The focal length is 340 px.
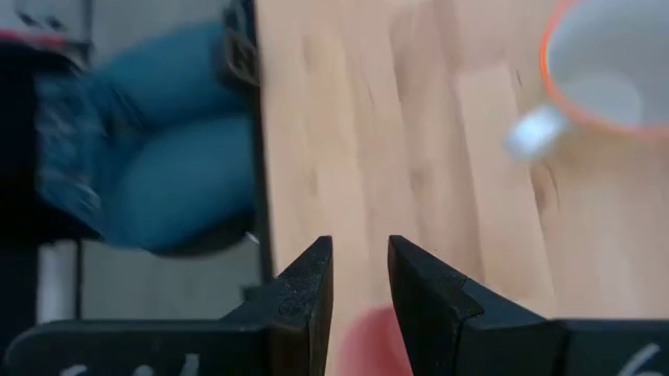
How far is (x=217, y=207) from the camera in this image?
56.5 centimetres

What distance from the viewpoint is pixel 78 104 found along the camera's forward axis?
0.561 meters

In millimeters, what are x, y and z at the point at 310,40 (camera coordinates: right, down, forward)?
(-22, -161, 360)

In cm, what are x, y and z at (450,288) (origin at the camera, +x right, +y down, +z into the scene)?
(2.4, 2.0, 6.9)

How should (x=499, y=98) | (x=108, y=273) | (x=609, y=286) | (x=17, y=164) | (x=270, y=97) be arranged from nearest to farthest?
1. (x=609, y=286)
2. (x=499, y=98)
3. (x=270, y=97)
4. (x=17, y=164)
5. (x=108, y=273)

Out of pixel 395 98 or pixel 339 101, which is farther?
pixel 339 101

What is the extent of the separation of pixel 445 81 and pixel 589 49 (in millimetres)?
103

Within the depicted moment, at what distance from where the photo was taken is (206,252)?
64.6cm

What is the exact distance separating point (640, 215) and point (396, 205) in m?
0.170

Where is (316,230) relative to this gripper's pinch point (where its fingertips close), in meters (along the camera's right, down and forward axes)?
(-0.026, 0.020, 0.221)

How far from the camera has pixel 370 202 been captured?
311 millimetres

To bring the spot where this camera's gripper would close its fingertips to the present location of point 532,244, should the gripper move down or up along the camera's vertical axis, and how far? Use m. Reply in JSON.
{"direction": "down", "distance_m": 0.023}

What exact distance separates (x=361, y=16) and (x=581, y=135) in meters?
0.225

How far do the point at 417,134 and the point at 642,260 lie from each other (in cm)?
18.2

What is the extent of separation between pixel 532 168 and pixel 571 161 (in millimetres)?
26

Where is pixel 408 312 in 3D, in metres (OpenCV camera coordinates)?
(0.020, 0.031, 0.086)

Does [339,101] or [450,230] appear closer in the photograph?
[450,230]

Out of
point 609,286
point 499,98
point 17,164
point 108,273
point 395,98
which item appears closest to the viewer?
point 609,286

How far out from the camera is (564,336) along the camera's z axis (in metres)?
0.036

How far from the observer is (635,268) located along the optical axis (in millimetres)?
228

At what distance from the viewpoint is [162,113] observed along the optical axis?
0.599 meters

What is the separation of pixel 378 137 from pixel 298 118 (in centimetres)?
9.2

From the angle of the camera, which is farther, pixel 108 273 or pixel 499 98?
pixel 108 273

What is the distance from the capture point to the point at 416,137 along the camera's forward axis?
0.300 metres

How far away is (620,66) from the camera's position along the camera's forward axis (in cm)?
24.3

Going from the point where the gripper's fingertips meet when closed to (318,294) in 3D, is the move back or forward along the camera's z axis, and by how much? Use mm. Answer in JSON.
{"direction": "back", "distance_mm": 41}

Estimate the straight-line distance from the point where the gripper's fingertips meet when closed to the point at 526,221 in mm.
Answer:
203
